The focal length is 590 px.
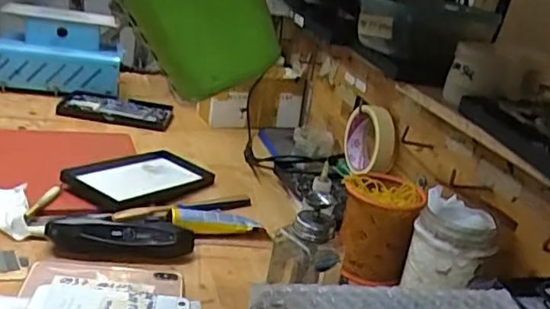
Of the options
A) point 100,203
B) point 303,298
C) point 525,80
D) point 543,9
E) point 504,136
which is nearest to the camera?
point 303,298

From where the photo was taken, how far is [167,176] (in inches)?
30.72

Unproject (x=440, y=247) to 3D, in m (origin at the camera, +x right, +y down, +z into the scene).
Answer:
(0.145, 0.082, 0.515)

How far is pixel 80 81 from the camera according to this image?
3.192 feet

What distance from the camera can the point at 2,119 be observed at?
83.8cm

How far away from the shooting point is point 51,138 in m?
0.84

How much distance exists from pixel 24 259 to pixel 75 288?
94mm

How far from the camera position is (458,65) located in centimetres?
54.0

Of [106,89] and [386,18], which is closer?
[386,18]

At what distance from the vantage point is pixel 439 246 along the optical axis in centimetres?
51.6

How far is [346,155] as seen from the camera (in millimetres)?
802

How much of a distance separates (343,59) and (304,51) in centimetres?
14.0

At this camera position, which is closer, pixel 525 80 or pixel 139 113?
pixel 525 80

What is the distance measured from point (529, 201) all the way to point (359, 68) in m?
0.33

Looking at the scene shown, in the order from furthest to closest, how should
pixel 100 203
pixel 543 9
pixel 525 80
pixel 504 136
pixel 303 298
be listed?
pixel 543 9 > pixel 100 203 > pixel 525 80 > pixel 504 136 > pixel 303 298

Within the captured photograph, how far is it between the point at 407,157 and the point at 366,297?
0.39 meters

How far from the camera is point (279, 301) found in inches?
13.47

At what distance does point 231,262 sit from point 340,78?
0.38 m

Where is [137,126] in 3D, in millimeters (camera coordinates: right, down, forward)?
(-217, -44, 928)

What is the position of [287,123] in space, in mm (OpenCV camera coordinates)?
(22, -55, 1040)

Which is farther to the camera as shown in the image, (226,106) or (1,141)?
(226,106)

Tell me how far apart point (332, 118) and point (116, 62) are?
353mm

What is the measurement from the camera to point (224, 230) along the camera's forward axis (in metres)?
0.67
